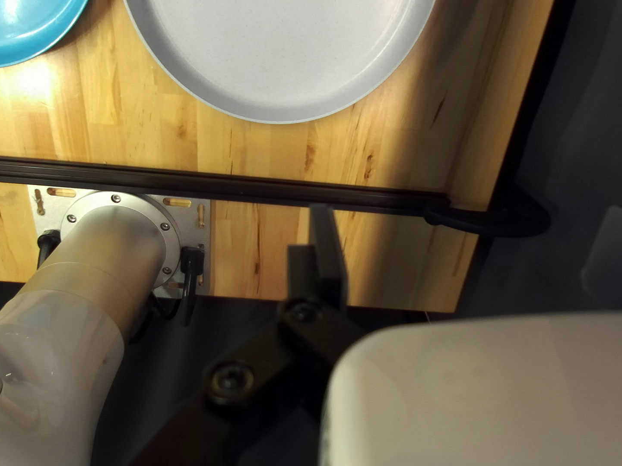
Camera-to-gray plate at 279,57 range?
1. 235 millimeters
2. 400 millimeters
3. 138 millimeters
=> 2.
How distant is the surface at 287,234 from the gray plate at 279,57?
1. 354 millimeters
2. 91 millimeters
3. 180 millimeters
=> 3.
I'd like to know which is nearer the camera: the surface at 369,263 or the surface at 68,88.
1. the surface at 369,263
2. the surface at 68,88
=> 2.
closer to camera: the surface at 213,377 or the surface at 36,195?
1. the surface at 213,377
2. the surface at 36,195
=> 1.
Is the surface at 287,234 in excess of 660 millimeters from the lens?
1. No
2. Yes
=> 1.
